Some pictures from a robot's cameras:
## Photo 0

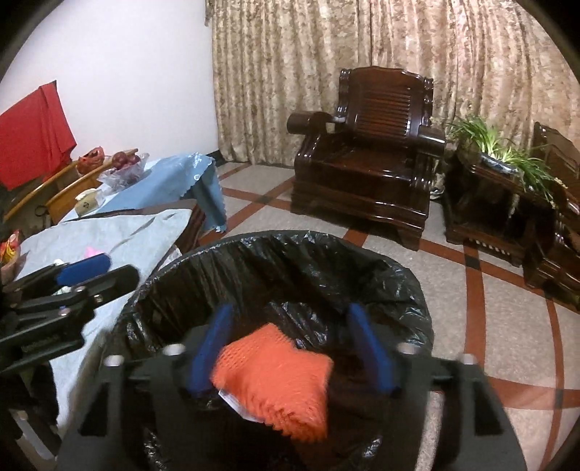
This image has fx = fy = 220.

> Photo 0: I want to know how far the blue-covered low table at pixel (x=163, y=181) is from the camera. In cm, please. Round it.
72 cm
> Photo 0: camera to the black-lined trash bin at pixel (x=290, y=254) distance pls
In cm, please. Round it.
32 cm
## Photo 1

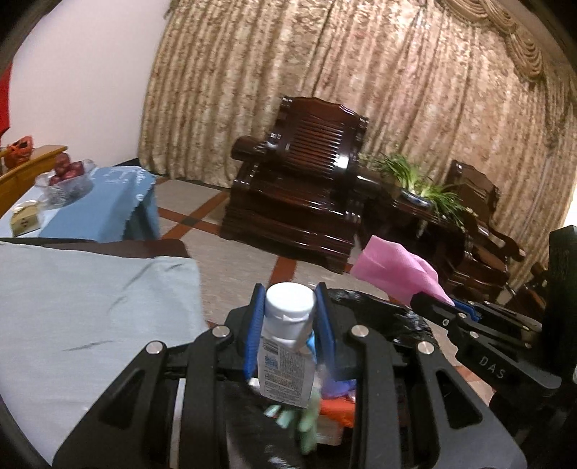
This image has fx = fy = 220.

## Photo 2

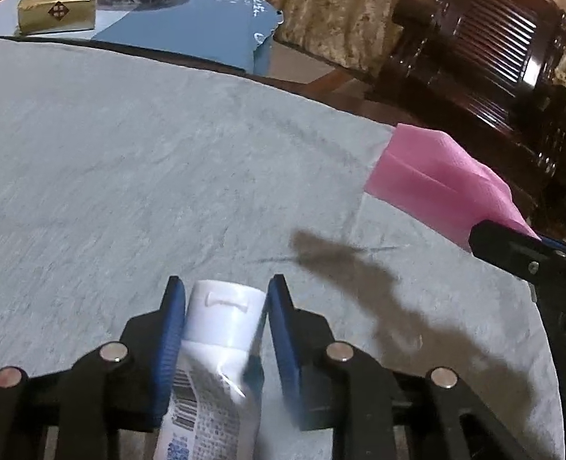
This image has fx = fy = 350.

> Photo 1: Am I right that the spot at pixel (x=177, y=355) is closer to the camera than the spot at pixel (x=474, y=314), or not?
yes
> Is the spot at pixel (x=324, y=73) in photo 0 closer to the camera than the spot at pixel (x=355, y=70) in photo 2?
yes
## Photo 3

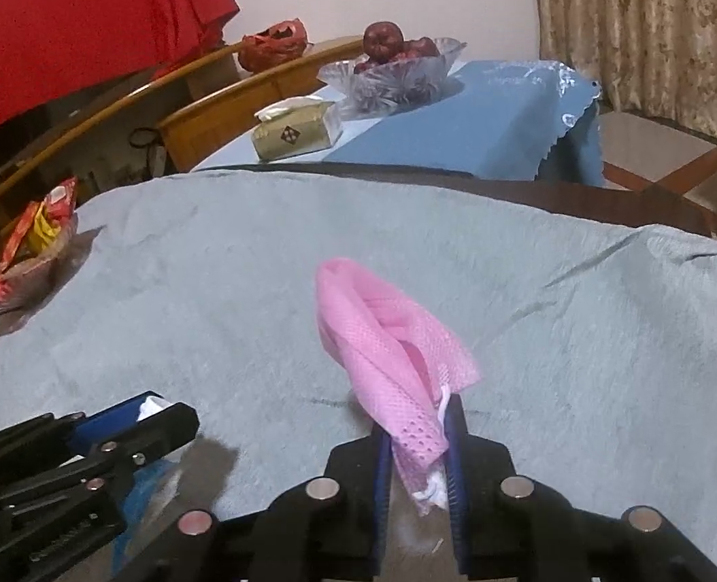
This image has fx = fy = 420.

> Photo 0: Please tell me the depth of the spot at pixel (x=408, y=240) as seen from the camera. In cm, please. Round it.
106 cm
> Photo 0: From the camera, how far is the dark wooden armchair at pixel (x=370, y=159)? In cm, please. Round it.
120 cm
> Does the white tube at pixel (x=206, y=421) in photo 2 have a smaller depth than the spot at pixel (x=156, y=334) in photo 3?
yes
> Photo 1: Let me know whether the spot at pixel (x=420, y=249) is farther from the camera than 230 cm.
no
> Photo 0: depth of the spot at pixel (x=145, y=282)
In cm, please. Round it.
25 cm
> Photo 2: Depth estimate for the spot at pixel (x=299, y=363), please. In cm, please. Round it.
8 cm
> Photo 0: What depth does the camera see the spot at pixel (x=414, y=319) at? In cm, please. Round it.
18 cm
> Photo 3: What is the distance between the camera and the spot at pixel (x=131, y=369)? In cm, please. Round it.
32 cm
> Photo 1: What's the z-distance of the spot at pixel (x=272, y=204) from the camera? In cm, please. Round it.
122 cm
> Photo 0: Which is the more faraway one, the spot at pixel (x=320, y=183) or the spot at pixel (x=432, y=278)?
the spot at pixel (x=320, y=183)
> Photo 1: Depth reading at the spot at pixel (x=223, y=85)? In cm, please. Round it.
164 cm
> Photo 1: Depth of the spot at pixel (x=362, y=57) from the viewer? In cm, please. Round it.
135 cm
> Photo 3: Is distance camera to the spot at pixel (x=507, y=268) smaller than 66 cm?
yes
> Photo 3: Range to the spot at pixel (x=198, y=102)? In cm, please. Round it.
114 cm
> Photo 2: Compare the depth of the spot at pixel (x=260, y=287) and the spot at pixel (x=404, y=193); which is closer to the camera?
the spot at pixel (x=404, y=193)
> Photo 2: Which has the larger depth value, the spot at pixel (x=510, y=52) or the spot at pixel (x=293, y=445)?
the spot at pixel (x=510, y=52)
